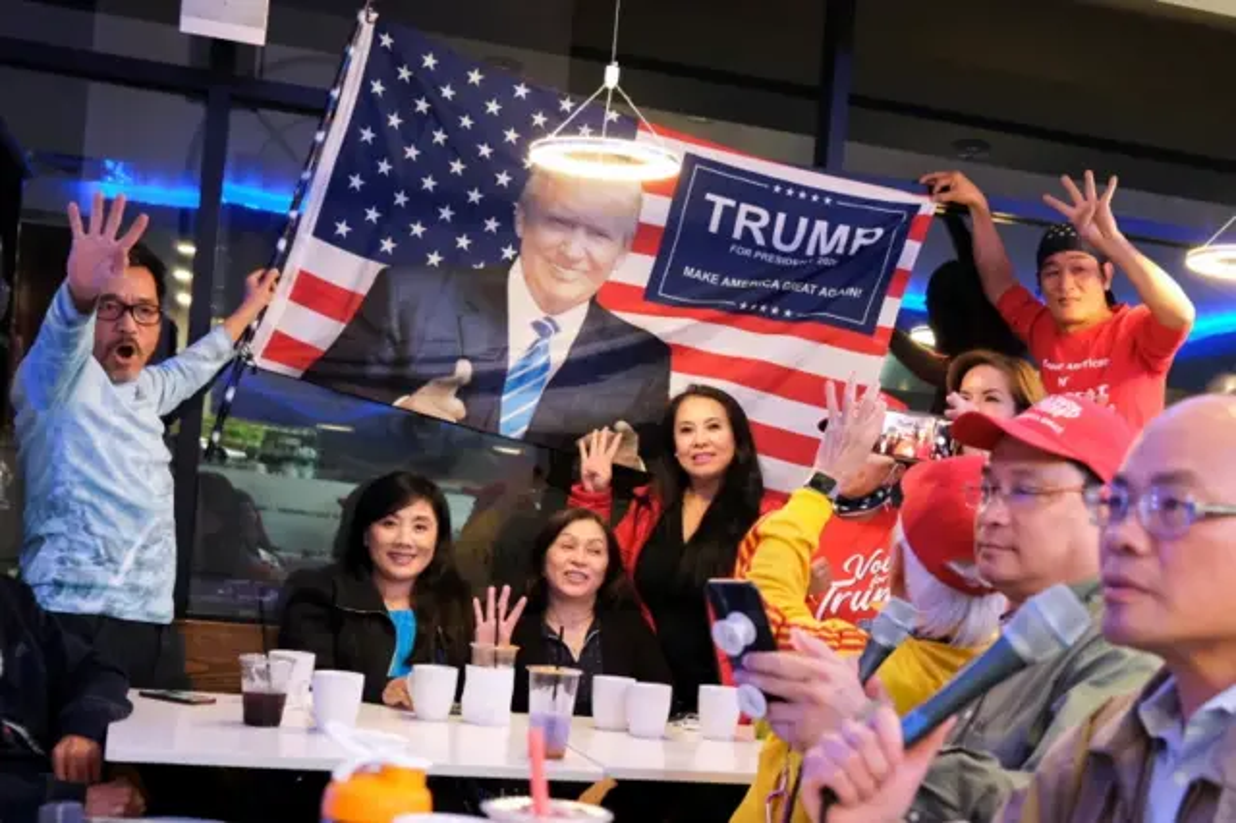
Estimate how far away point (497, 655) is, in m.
3.627
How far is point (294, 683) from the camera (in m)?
3.480
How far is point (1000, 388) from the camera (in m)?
4.750
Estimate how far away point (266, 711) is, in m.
3.179
